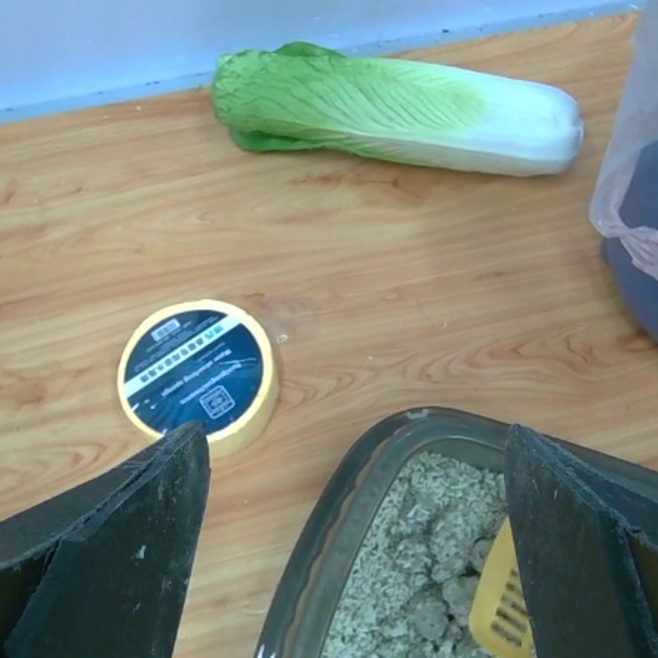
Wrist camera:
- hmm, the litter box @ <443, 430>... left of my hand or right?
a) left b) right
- b)
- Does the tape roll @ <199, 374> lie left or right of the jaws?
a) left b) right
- a)
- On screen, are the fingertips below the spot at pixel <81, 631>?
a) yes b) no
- b)
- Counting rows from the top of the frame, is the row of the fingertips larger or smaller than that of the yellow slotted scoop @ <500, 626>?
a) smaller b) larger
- a)
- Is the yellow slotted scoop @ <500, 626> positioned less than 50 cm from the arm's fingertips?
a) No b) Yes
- b)
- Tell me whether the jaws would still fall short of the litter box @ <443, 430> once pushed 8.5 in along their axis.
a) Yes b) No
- b)
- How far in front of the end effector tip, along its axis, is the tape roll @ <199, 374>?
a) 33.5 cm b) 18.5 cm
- b)
